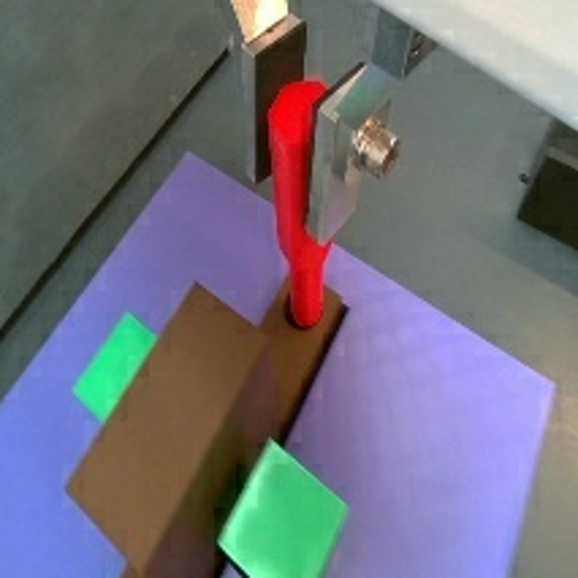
In this image, the depth of the brown bar seen at (191, 451) is roughly 120 mm.
In this image, the depth of the spot at (6, 158) is roughly 285 mm.
In this image, the depth of the spot at (169, 294) is roughly 233 mm.
In this image, the depth of the spot at (427, 115) is roughly 357 mm.
In this image, the depth of the spot at (416, 153) is roughly 340 mm.
In this image, the depth of the spot at (137, 411) is roughly 124 mm.
The camera is separated from the spot at (232, 283) by 235 mm.
